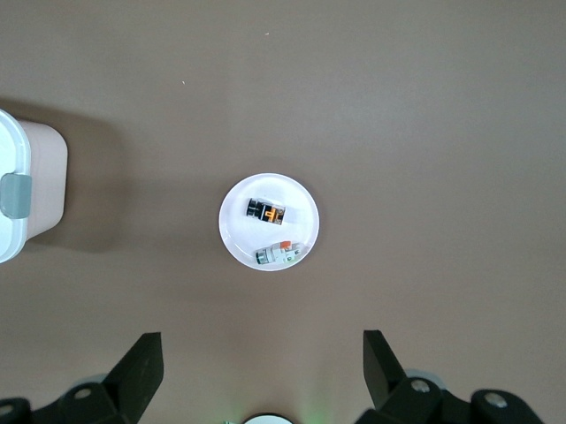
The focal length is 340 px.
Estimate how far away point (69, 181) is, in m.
0.637
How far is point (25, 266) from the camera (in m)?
0.673
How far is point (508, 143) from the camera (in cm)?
61.1
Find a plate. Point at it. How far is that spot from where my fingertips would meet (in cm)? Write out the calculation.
Where the fingertips would meet: pixel (262, 337), depth ≈ 16.4 cm
Plate: pixel (246, 234), depth ≈ 65.1 cm
Forward = object depth - fingertip depth = 65.1 - 16.4 = 48.7 cm
Right of the fingertips ≈ -6.3 cm
Down from the fingertips ≈ -2.0 cm
Straight-line distance = √(forward² + right² + down²) = √(48.7² + (-6.3)² + (-2.0)²) = 49.1 cm
